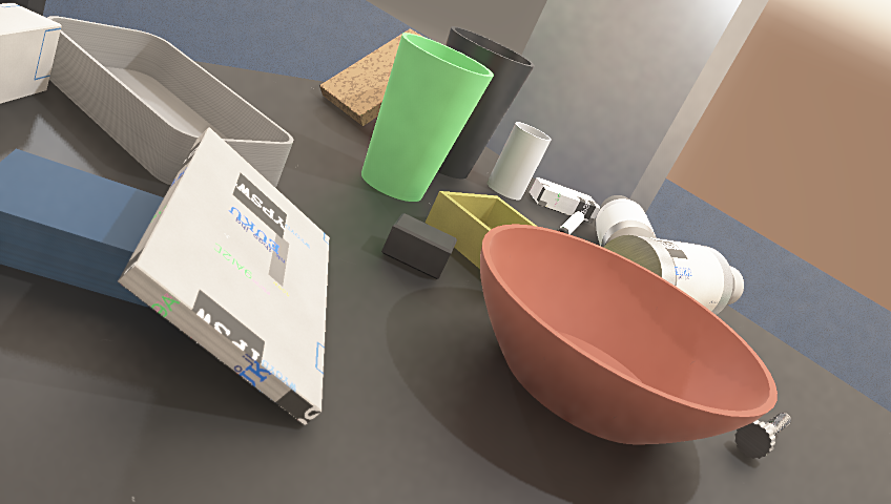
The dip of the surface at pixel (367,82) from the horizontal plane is 41°.
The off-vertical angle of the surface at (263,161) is 0°.
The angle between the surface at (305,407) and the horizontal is 89°.
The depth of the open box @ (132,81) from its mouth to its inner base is 0.028 m.
